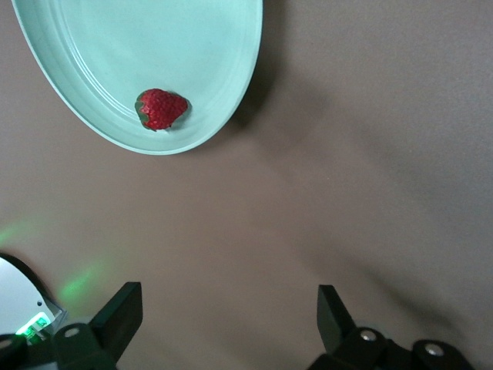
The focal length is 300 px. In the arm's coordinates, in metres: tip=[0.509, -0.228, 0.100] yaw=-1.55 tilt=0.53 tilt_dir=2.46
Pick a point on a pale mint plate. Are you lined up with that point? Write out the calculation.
Pale mint plate: pixel (93, 116)
Where the gripper would land: (280, 206)
Error right in the image: about -0.162 m
Error up in the image: about 0.070 m
Image right, in the arm's axes = (cos(yaw), sin(yaw)) = (cos(-1.55), sin(-1.55)) = (0.021, -1.000)
Image up, in the arm's axes = (-sin(yaw), cos(yaw)) = (1.000, 0.021)
Move = error right * image right + error up * image up = -0.162 * (0.021, -1.000) + 0.070 * (1.000, 0.021) = (0.067, 0.163) m
Goal = tip + move = (0.509, -0.228) + (0.067, 0.163) = (0.576, -0.065) m
Distance to move = sqrt(0.067^2 + 0.163^2) = 0.176 m
Lined up (within 0.02 m)? 0.176 >= 0.02, so no
